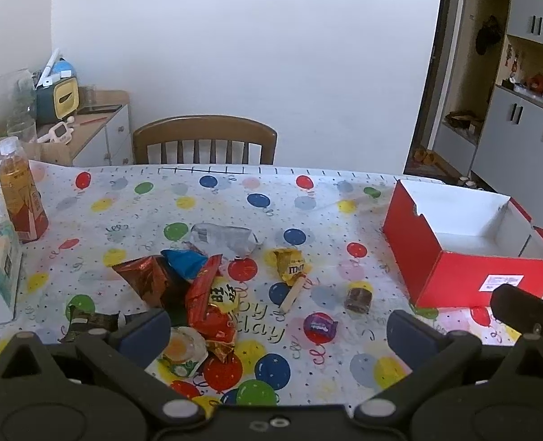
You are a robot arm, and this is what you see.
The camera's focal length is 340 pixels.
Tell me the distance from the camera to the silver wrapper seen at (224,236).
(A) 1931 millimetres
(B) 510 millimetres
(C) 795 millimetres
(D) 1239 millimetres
(B)

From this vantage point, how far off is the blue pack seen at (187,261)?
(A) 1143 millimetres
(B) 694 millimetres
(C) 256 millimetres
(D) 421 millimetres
(D)

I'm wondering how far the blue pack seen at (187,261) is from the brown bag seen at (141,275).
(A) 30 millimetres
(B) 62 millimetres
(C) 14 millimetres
(B)

